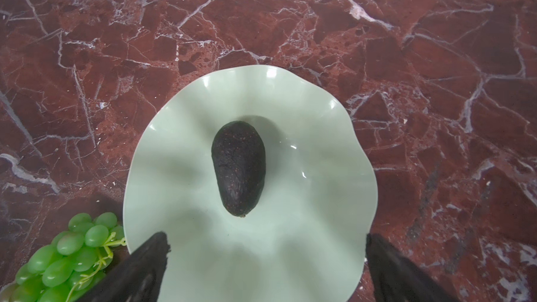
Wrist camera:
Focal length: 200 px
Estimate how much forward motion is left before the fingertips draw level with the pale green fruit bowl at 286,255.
about 63mm
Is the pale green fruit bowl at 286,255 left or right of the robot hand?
right
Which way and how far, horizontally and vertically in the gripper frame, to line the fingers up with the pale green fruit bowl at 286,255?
right: 24mm; down: 109mm
